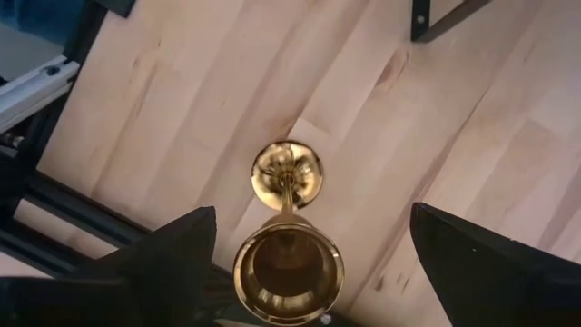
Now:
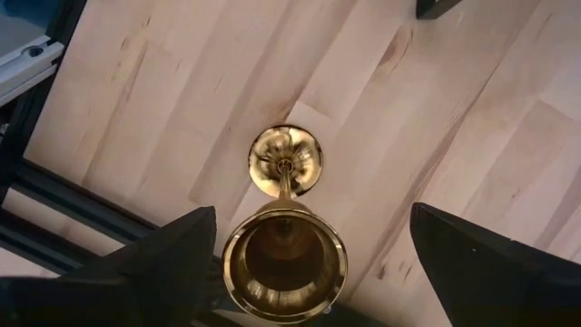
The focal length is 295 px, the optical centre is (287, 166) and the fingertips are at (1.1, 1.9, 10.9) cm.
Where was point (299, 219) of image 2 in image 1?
[301, 232]
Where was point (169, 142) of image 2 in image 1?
[176, 156]
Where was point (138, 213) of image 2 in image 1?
[145, 224]
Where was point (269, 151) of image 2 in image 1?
[271, 165]
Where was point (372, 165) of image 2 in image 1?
[370, 180]
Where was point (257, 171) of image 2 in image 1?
[260, 184]
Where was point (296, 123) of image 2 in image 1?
[297, 139]
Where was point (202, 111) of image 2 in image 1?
[208, 127]
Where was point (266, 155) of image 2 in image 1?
[269, 169]
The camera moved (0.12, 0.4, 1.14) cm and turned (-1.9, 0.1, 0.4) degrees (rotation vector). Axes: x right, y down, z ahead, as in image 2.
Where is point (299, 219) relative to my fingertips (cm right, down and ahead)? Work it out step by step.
Match in image 1: (301, 232)
Lens distortion: small
Without the rotation = (301, 232) rotated by (1.9, -0.1, -0.4) degrees = (301, 222)
Shift in y = 222 - 219 = 3 px, too small to triangulate
Depth ≈ 8.3 cm
Right of the camera = (x - centre x) × depth / focal length = (299 - 287) × 8.3 / 295 = 0.3 cm
Down from the camera = (y - centre y) × depth / focal length = (219 - 166) × 8.3 / 295 = 1.5 cm
Offset = (right, down, depth) - fingertips = (0.3, 1.5, 8.3) - (1.1, 1.9, 10.9) = (-0.8, -0.4, -2.6) cm
Between the fingers? maybe
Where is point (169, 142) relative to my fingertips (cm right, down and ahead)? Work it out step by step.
Match in image 1: (176, 156)
Lens distortion: small
Without the rotation = (176, 156) rotated by (1.9, -0.1, -0.4) degrees = (175, 147)
Shift in x = 175 - 169 = 6 px, too small to triangulate
Depth ≈ 26.3 cm
Right of the camera = (x - centre x) × depth / focal length = (169 - 287) × 26.3 / 295 = -10.5 cm
Down from the camera = (y - centre y) × depth / focal length = (142 - 166) × 26.3 / 295 = -2.1 cm
Offset = (right, down, depth) - fingertips = (-10.5, -2.1, 26.3) - (1.1, 1.9, 10.9) = (-11.6, -4.0, 15.4) cm
Between the fingers? no
